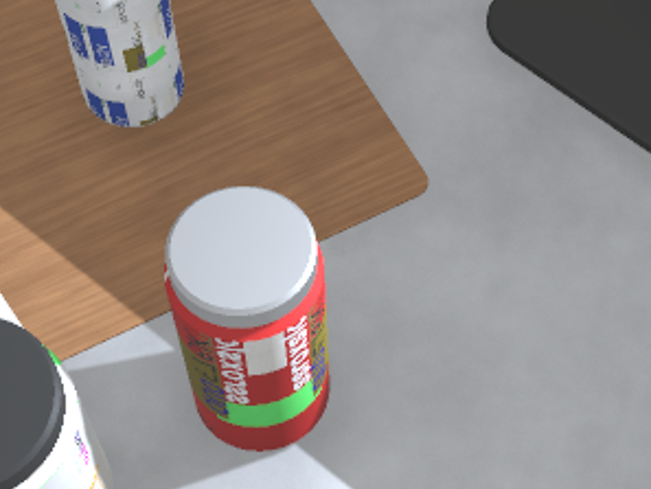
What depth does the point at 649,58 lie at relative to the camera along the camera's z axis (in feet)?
2.580

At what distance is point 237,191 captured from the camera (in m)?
0.587

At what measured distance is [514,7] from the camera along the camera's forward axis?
0.805 meters

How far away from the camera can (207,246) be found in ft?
1.886

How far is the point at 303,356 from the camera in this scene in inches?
24.06

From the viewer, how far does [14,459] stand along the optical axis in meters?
0.559

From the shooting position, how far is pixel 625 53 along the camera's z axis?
788 millimetres

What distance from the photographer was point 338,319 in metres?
0.721
